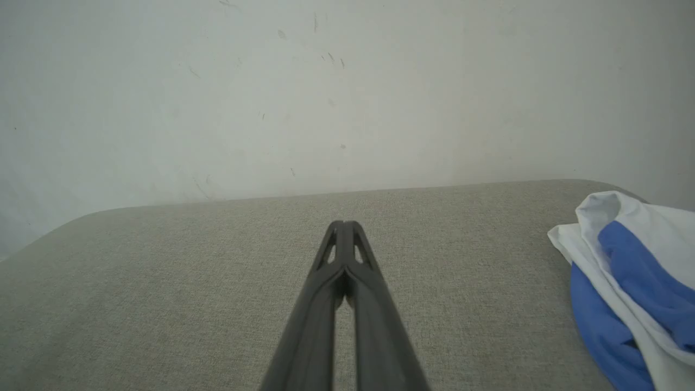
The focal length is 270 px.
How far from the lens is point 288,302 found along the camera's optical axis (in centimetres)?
24.3

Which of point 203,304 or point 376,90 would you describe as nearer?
point 203,304

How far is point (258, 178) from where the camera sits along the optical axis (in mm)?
617

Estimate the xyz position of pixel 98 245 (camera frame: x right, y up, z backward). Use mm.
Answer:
(-392, -82, -411)

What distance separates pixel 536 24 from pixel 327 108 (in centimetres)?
35.8

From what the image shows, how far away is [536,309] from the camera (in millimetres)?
204

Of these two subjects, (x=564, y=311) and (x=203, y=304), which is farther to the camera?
(x=203, y=304)

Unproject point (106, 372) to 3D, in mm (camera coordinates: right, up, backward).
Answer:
(-200, -149, -212)

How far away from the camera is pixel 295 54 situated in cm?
47.1

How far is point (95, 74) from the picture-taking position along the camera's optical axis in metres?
0.548

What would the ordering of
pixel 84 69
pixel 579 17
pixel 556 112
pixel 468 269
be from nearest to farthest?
pixel 468 269
pixel 579 17
pixel 556 112
pixel 84 69

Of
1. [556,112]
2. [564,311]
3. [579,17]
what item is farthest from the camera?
[556,112]

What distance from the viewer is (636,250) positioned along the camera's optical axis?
18.9cm

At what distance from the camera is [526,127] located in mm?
470

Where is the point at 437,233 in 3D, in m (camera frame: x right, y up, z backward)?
(0.102, -0.044, -0.298)

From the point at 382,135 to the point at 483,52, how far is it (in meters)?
0.211

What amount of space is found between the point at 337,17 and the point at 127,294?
0.481 m

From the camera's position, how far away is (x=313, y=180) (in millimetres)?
594

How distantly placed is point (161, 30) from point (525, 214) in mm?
667

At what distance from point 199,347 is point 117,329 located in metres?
0.102

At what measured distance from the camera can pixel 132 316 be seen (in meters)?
0.258

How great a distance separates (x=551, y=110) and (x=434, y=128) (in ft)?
0.642

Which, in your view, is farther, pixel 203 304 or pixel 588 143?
pixel 588 143
